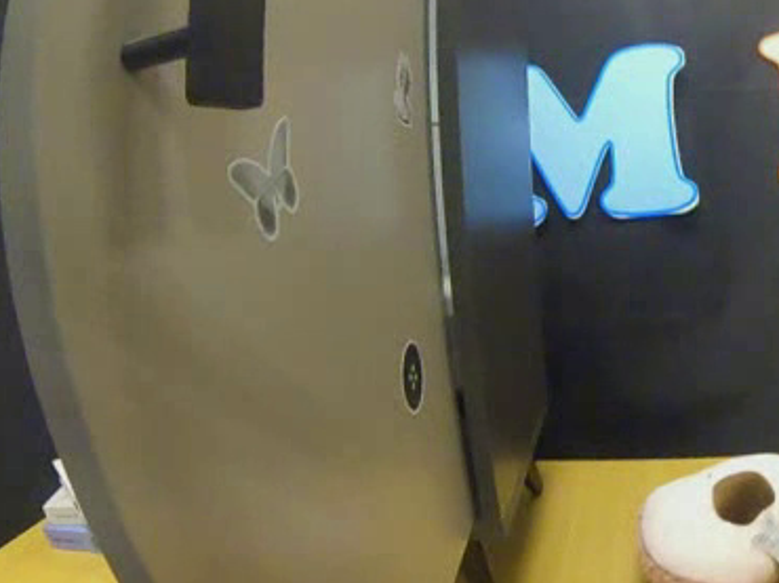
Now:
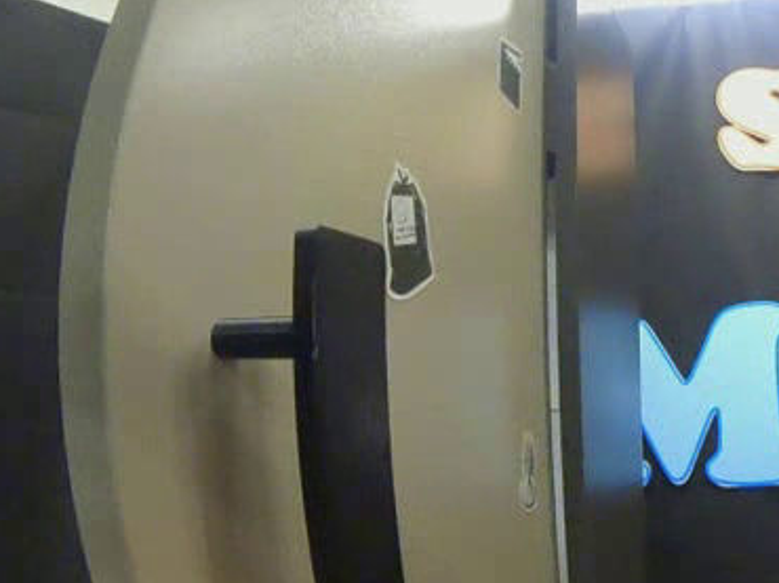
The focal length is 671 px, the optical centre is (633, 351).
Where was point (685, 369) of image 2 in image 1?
[577, 107]
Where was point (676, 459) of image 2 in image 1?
[570, 193]
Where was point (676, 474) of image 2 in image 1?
[570, 208]
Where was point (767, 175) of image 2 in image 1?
out of view
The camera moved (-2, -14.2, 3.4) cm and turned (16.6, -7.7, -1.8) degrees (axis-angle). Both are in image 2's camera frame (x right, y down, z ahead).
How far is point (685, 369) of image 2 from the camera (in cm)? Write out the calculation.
Same point in image 1: (577, 107)
Lens distortion: too large to triangulate
Estimated depth ≈ 94.2 cm
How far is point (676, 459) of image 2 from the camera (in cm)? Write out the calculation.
Same point in image 1: (570, 193)
Lens distortion: too large to triangulate
Estimated depth ≈ 91.6 cm
